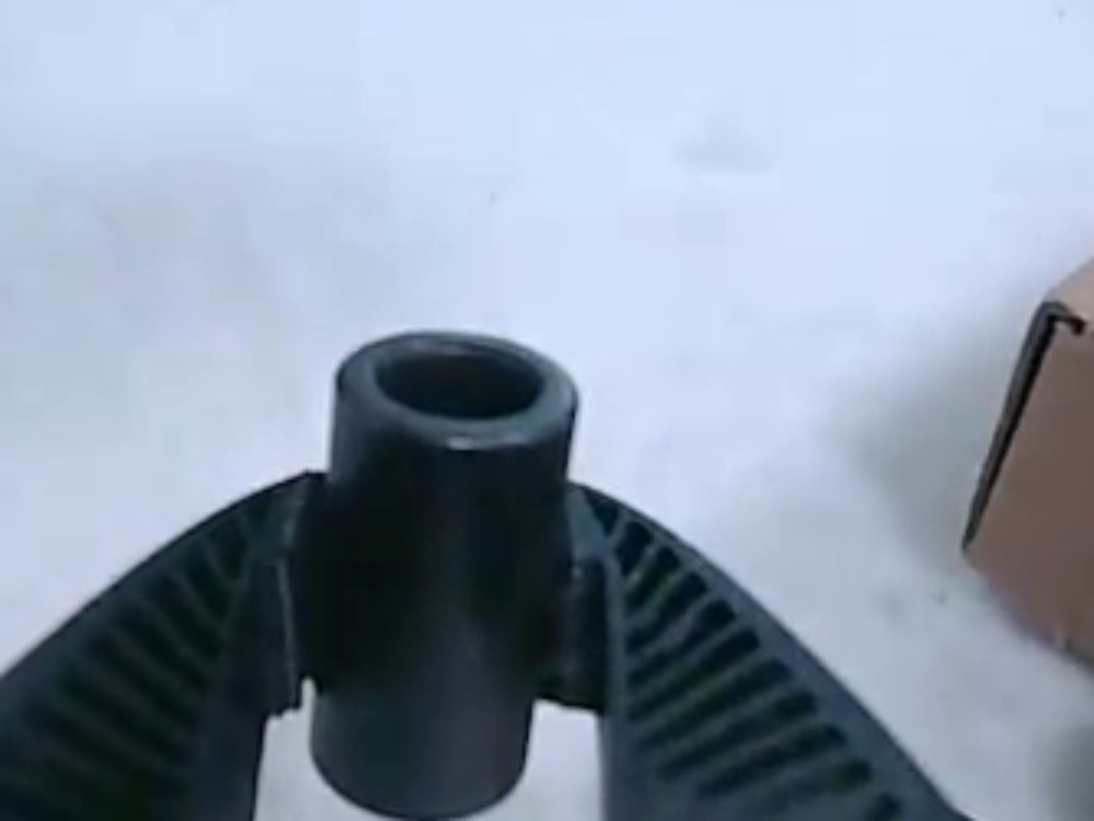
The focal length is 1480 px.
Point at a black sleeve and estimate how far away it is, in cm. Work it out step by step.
Location: (441, 569)
Edge pixels: (426, 820), (436, 334)
Span in the image = √((436 - 426)² + (820 - 334)²) = 486 px
True span ≈ 4.2 cm
Depth = focal length × true span / span in the image = 1480 × 4.2 / 486 = 12.8 cm
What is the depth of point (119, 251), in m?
0.277
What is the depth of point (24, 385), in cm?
24.4
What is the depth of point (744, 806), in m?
0.090
